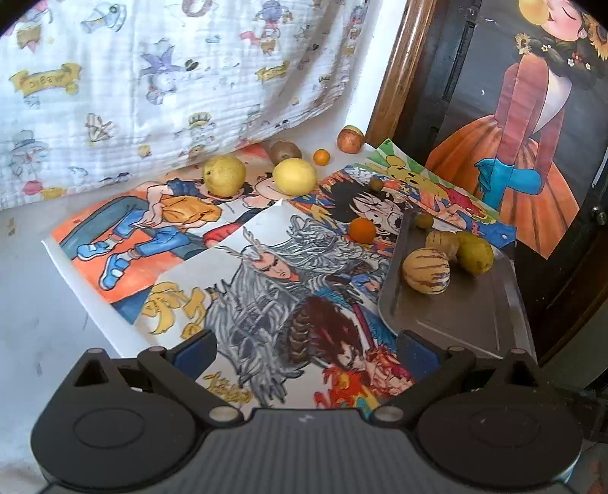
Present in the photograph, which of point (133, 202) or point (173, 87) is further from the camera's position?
point (133, 202)

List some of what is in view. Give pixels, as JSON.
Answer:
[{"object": "dark cabinet", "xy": [551, 285]}]

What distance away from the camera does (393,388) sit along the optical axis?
0.19 meters

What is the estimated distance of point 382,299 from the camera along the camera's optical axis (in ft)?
0.83

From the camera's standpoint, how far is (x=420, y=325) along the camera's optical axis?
25.4 cm

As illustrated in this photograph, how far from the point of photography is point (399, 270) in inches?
11.82

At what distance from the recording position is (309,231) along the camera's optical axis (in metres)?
0.32

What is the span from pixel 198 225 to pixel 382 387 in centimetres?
23.9

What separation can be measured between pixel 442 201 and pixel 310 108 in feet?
1.01

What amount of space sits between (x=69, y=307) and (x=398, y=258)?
1.101 ft

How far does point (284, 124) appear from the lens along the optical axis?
460 millimetres

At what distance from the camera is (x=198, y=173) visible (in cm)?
36.5

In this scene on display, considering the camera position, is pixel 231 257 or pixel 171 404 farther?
pixel 231 257

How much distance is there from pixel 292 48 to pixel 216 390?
0.44 m

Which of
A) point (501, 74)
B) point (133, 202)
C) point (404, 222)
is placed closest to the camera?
point (133, 202)

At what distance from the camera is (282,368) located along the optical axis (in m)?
0.17

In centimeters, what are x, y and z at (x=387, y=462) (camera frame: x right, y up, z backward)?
(1.6, -3.9, -4.3)

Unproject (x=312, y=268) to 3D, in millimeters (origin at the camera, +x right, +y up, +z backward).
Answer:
(6, -5, -277)
